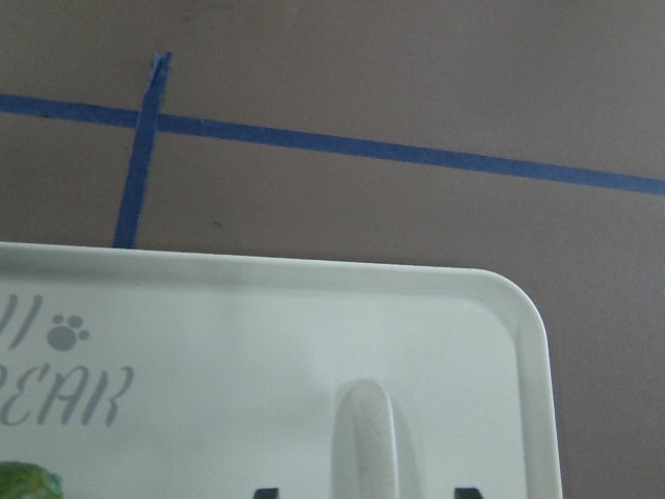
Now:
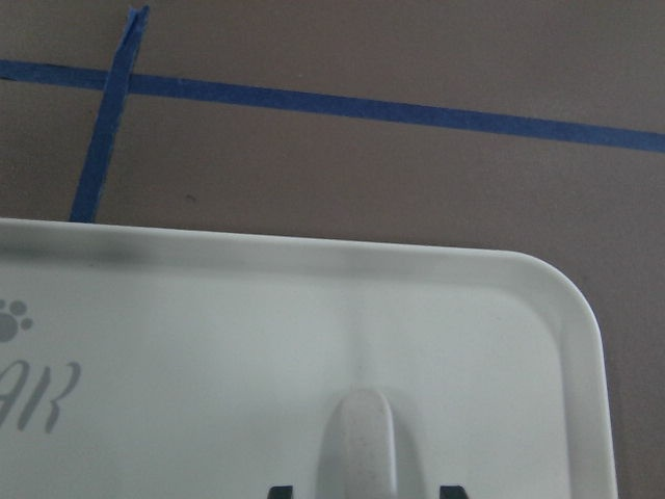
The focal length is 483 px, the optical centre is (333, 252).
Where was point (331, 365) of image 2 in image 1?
[340, 362]
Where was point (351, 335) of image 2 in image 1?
[354, 337]
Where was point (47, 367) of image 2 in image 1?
[104, 371]
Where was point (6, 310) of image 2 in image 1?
[65, 323]
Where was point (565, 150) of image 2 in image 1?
[519, 184]
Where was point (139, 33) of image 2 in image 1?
[163, 77]
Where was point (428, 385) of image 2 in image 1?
[416, 376]
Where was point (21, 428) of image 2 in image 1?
[85, 423]
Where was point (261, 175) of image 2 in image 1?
[275, 204]
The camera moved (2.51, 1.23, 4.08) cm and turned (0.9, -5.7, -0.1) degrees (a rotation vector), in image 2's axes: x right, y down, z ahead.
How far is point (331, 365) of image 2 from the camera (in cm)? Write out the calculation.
Match in image 1: (340, 362)
Lens distortion: small
Corrected for the turn = (340, 362) rotated by (-0.9, 5.7, 0.1) degrees = (388, 371)
Shift in x = 388 - 331 = 57 px
Pixels from centre = 388 - 333 = 55 px
Depth = (focal length * move right - pixels from centre * move ahead) / shift = (483 * 2.51 - 55 * 4.08) / 57 = (1212.33 - 224.4) / 57 = 987.93 / 57 = 17.3 cm
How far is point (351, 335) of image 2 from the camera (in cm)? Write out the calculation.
Match in image 1: (354, 337)
Lens distortion: small
Corrected for the turn = (354, 337) rotated by (-0.9, 5.7, 0.1) degrees = (402, 346)
Shift in x = 402 - 351 = 51 px
Pixels from centre = 402 - 333 = 69 px
Depth = (focal length * move right - pixels from centre * move ahead) / shift = (483 * 2.51 - 69 * 4.08) / 51 = (1212.33 - 281.52) / 51 = 930.81 / 51 = 18.3 cm
